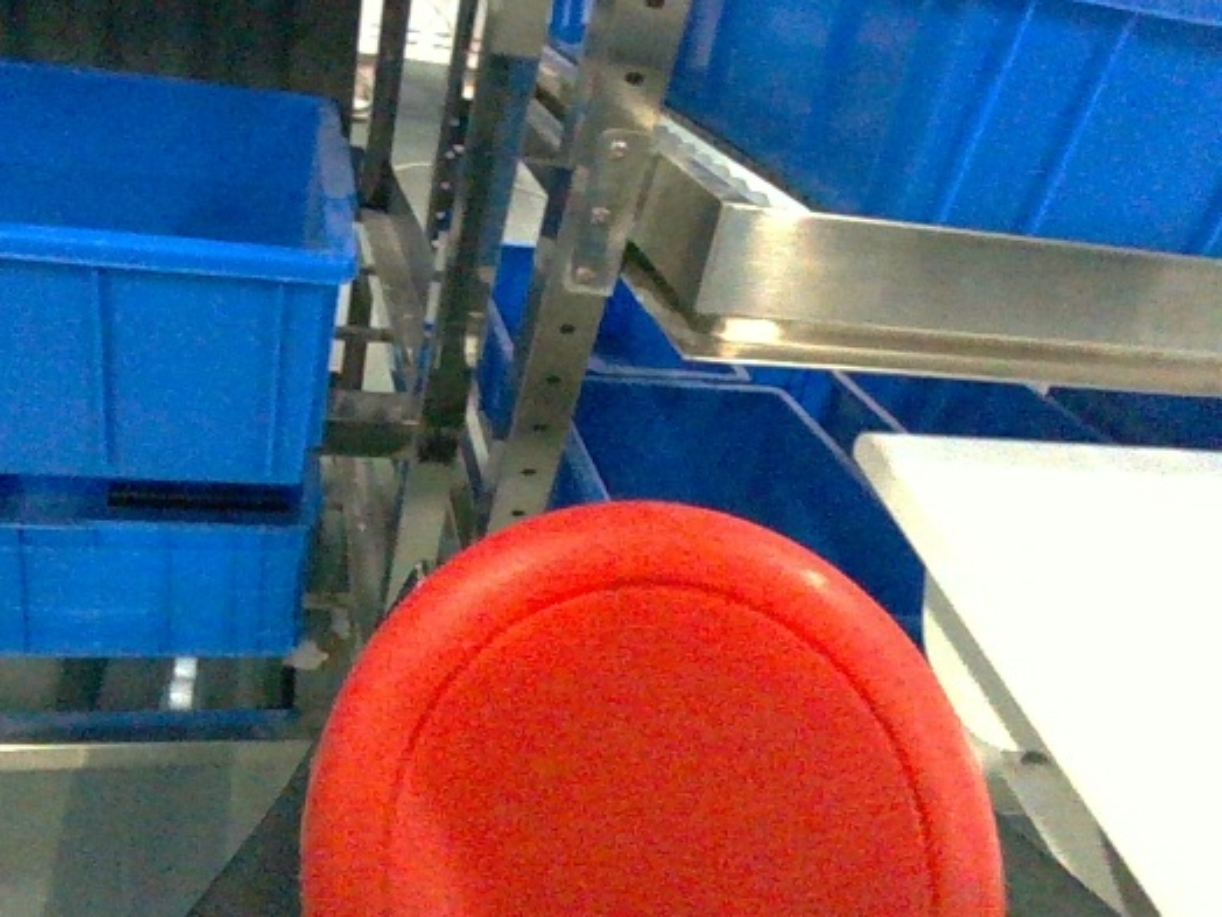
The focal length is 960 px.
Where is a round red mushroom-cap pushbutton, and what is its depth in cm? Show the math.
Pixel: (654, 722)
Opposite edges: (334, 710), (952, 710)
Size in pixels = 952 - 334 = 618 px
True size ~ 4.6 cm
Depth = focal length * true size / size in pixels = 960 * 4.6 / 618 = 7.1 cm
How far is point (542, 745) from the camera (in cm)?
7.2
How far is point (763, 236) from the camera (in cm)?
54.7
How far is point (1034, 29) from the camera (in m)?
0.519
